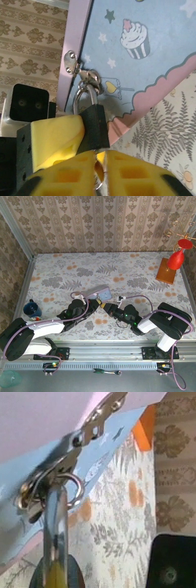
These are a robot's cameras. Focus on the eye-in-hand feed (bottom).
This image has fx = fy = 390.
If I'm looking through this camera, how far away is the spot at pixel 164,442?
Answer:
773 millimetres
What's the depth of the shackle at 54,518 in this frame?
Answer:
79 millimetres
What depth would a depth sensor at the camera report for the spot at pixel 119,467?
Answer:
526 millimetres
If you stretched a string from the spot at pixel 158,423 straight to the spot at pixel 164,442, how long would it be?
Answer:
42 millimetres
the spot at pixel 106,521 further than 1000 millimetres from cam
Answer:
no
